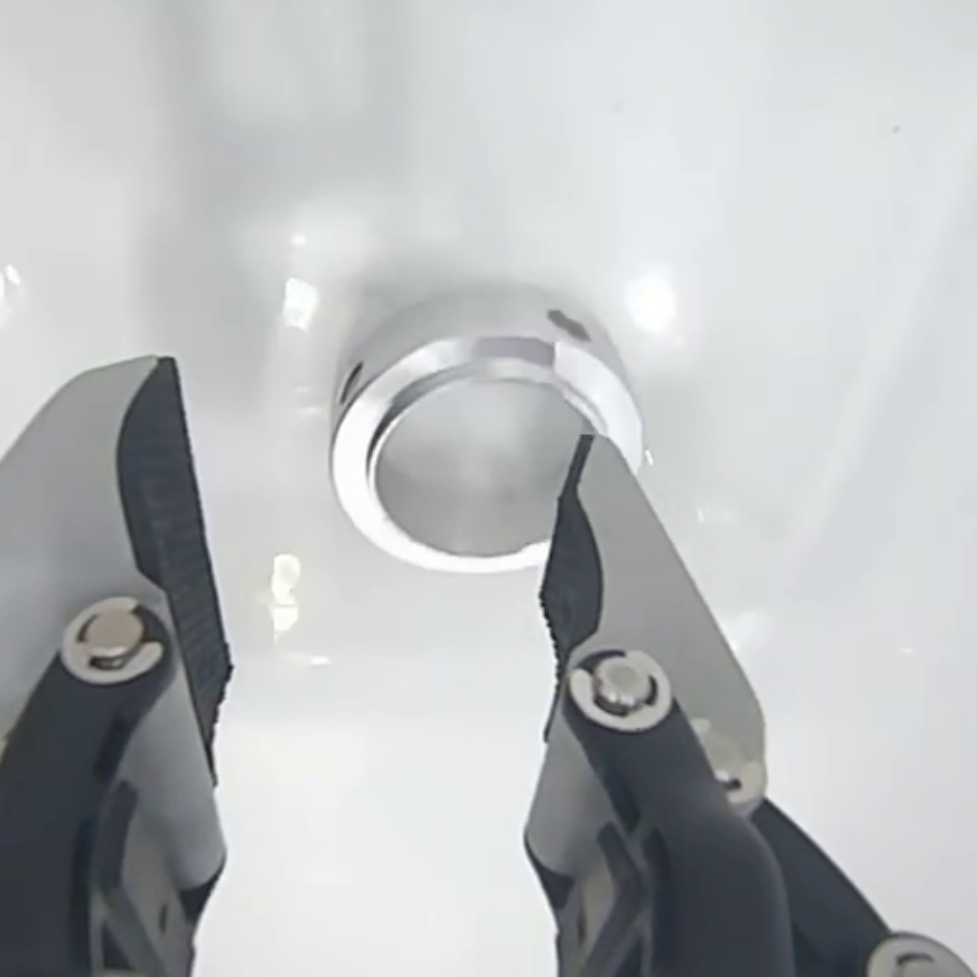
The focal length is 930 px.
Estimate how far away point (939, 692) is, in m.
0.211
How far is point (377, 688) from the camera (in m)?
0.203
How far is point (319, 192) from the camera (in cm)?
13.2
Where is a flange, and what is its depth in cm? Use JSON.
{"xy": [470, 404], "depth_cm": 14.5}
